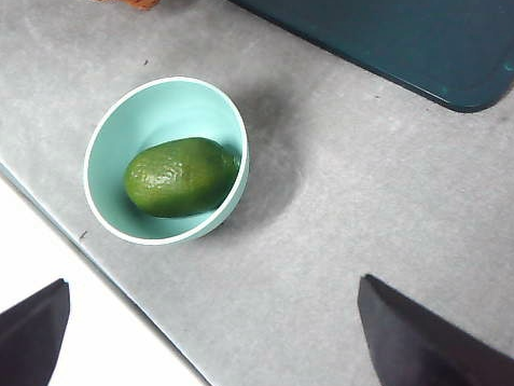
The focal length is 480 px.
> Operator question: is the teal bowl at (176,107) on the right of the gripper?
no
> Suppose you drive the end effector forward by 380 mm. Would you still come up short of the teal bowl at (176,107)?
no
